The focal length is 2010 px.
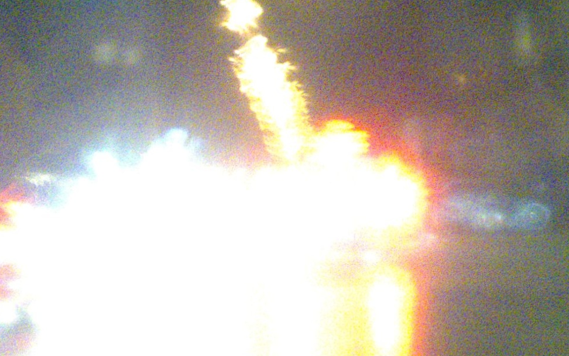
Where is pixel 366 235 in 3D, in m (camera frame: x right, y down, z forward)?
(1.33, 0.93, 32.75)

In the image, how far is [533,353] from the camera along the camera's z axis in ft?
44.7

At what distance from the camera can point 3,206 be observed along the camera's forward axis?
55.4ft

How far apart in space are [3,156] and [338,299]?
16.8 meters

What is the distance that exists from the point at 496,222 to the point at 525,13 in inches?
999

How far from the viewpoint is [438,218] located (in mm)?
50011

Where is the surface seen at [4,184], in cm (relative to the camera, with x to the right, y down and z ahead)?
(-228, 5, 1650)

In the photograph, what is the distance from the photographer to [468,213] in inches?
2039

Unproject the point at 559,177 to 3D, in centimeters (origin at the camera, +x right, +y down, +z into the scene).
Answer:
(809, -2, 5876)

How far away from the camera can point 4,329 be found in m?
16.5

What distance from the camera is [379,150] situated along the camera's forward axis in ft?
108

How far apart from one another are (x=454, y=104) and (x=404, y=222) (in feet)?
56.7

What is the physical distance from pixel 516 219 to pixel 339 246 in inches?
779

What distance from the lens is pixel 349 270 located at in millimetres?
32761

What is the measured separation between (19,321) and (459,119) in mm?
34177

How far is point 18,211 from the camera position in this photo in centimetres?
1661

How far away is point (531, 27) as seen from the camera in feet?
248
